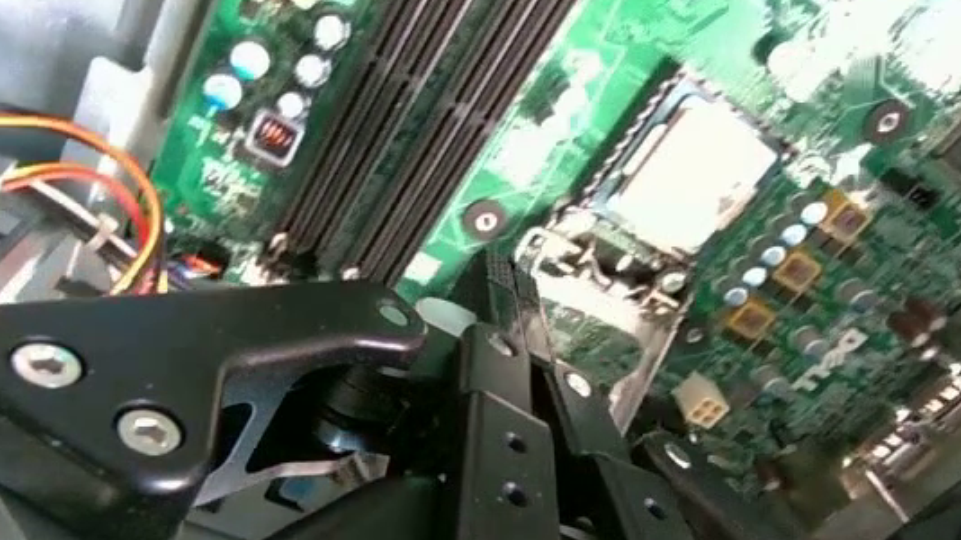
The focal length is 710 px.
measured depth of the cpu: 7.1 in
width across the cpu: 1.5 in
